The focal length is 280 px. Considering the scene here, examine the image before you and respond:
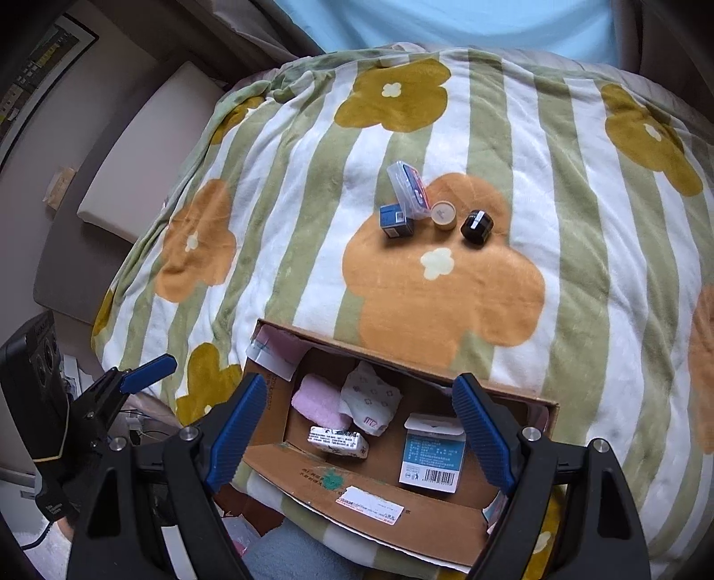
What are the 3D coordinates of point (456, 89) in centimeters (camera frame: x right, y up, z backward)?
(18.2, 39.9, -36.3)

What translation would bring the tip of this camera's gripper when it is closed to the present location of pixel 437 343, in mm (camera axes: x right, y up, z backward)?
(87, -6, -165)

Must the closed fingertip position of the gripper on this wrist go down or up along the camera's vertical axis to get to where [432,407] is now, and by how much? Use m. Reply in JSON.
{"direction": "down", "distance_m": 0.074}

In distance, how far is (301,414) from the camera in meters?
0.31

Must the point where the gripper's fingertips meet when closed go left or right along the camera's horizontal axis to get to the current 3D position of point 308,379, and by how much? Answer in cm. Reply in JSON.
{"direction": "left", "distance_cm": 6.1}

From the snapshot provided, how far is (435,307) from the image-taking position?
11.97 inches

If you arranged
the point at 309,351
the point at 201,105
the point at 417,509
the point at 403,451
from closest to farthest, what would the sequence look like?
the point at 417,509 → the point at 403,451 → the point at 309,351 → the point at 201,105

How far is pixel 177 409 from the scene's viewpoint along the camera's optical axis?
44.2 centimetres

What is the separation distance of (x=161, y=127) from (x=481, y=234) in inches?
37.47

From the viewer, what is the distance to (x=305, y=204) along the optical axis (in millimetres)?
437

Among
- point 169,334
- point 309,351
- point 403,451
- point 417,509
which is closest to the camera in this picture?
point 417,509

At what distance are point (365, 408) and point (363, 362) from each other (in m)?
0.05

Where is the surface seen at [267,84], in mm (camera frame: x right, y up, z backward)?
(-240, 587, -521)

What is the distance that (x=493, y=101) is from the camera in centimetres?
33.7

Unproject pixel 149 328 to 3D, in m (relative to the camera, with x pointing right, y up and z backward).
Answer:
(-0.460, -0.050, -0.477)

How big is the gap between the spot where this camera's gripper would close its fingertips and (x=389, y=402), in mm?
165

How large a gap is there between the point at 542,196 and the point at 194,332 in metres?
0.64

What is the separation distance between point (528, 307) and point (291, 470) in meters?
0.32

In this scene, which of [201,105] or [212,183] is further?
[201,105]

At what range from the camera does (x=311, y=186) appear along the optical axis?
0.43 metres

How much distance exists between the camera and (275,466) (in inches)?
10.33

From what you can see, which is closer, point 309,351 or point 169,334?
point 309,351

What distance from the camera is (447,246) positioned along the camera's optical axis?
0.33 metres

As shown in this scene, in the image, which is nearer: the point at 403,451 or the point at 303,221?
the point at 403,451

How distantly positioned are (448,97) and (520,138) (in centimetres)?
15.7

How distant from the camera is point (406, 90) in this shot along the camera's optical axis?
409 millimetres

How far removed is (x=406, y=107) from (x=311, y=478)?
598mm
